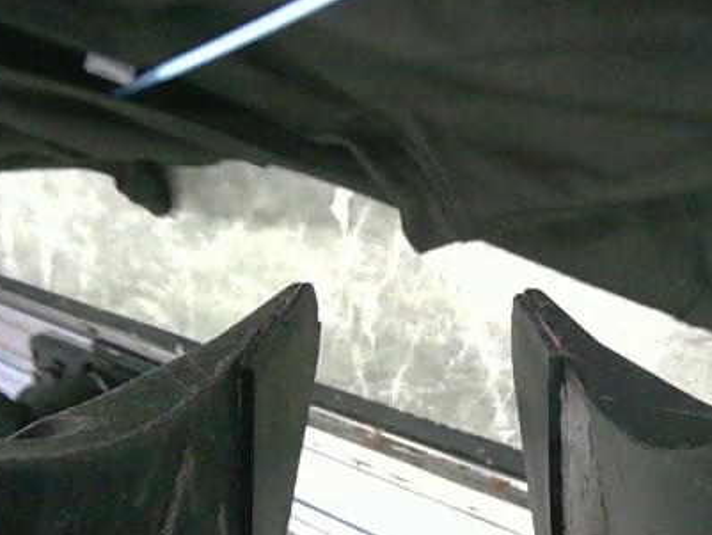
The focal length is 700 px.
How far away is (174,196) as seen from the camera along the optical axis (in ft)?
1.566

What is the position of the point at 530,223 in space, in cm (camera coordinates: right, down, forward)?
(6.2, -1.6, 24.3)

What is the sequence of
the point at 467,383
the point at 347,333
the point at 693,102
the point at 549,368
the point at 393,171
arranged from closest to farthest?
the point at 549,368
the point at 693,102
the point at 393,171
the point at 467,383
the point at 347,333

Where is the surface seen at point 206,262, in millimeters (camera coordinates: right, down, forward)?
(-97, -4, 476)

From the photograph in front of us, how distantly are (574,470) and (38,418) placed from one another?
1.717ft

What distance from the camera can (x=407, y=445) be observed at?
0.432m

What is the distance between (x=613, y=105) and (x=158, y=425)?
17.9 centimetres

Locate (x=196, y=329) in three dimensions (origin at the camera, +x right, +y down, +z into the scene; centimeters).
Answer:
(-11.0, 4.3, 50.8)

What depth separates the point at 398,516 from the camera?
0.434m

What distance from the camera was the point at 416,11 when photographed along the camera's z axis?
0.747 feet

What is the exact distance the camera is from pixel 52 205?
0.578 m

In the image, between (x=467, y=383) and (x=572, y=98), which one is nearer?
(x=572, y=98)

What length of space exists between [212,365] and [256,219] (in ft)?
1.090

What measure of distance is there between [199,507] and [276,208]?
345mm

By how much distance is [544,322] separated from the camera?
0.388 ft

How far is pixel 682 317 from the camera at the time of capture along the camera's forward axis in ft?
0.830

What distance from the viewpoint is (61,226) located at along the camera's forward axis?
580 mm

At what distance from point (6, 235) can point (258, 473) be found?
2.006 feet

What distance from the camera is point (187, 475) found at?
3.06 inches

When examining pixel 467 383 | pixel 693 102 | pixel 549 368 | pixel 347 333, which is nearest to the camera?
pixel 549 368

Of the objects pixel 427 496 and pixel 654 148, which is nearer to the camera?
pixel 654 148

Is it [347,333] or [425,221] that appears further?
[347,333]

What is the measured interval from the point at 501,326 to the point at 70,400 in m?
0.357
